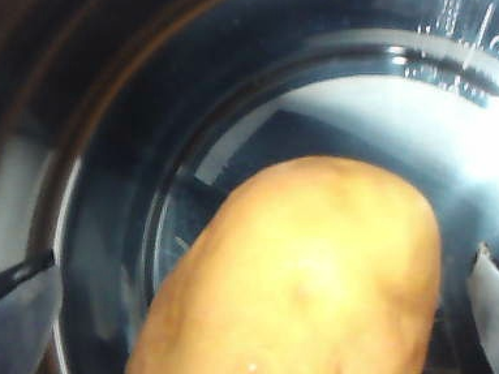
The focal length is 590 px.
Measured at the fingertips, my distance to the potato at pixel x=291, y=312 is 2.6 centimetres.
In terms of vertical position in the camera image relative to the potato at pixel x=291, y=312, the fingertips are further up.
